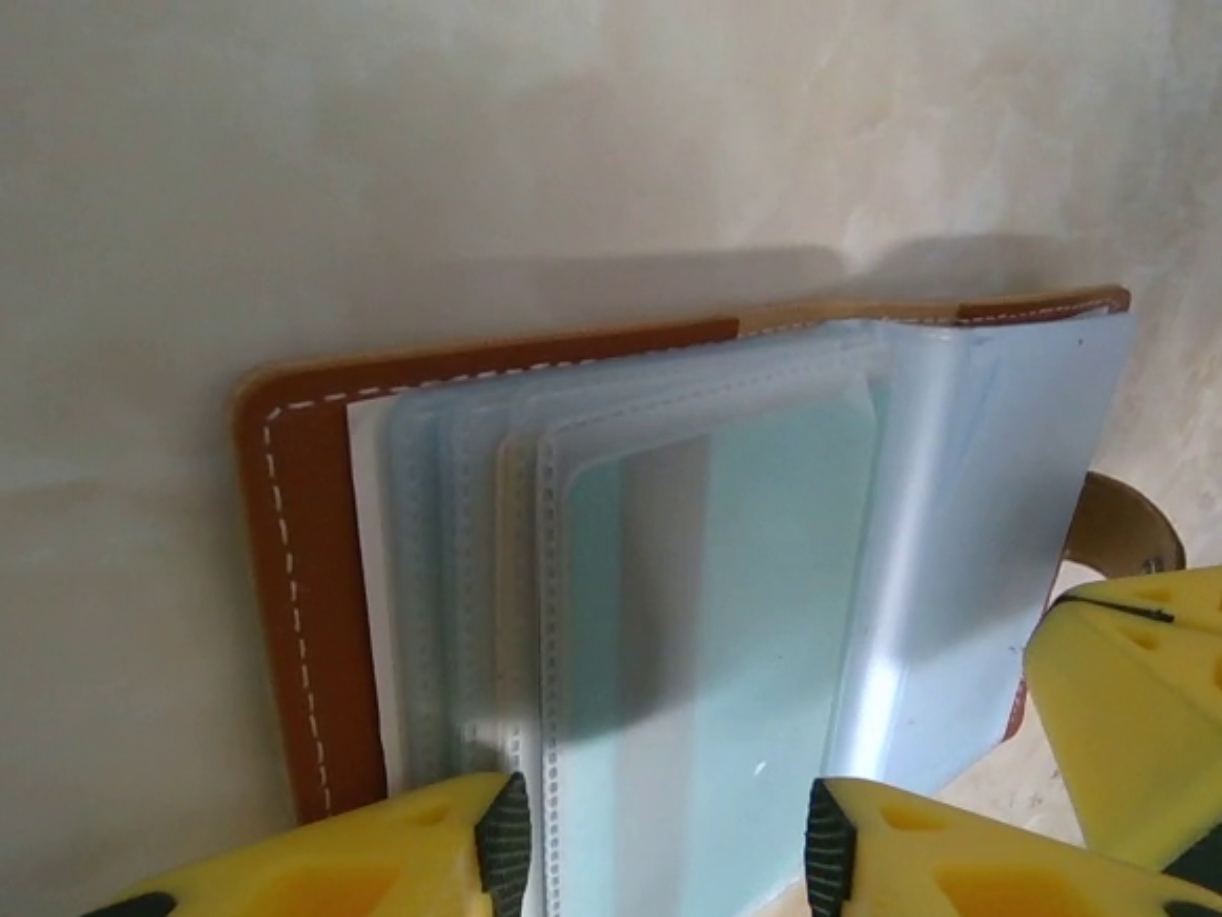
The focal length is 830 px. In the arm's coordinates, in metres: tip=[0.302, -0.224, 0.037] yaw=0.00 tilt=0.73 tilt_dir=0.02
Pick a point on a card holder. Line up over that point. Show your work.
Card holder: pixel (306, 549)
Spot straight below the gripper: (609, 766)
Error right in the image ≈ -0.028 m
Error up in the image ≈ 0.036 m
Image right, in the arm's axes = (cos(yaw), sin(yaw)) = (cos(0.00), sin(0.00)) = (1.000, 0.000)
Image up, in the arm's axes = (-sin(yaw), cos(yaw)) = (0.000, 1.000)
Move = error right * image right + error up * image up = -0.028 * (1.000, 0.000) + 0.036 * (0.000, 1.000) = (-0.028, 0.036) m
Goal = tip + move = (0.302, -0.224) + (-0.028, 0.036) = (0.274, -0.188) m
Length of the move = sqrt((-0.028)^2 + 0.036^2) = 0.046 m
Lined up before moving (within 0.02 m)? 0.046 >= 0.02, so no
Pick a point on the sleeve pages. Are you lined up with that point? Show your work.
Sleeve pages: pixel (989, 505)
Spot straight below the gripper: (609, 766)
Error right in the image ≈ 0.082 m
Error up in the image ≈ 0.011 m
Image right, in the arm's axes = (cos(yaw), sin(yaw)) = (cos(0.00), sin(0.00)) = (1.000, 0.000)
Image up, in the arm's axes = (-sin(yaw), cos(yaw)) = (0.000, 1.000)
Move = error right * image right + error up * image up = 0.082 * (1.000, 0.000) + 0.011 * (0.000, 1.000) = (0.082, 0.011) m
Goal = tip + move = (0.302, -0.224) + (0.082, 0.011) = (0.384, -0.213) m
Length of the move = sqrt(0.082^2 + 0.011^2) = 0.083 m
Lined up (within 0.02 m)? 0.083 >= 0.02, so no
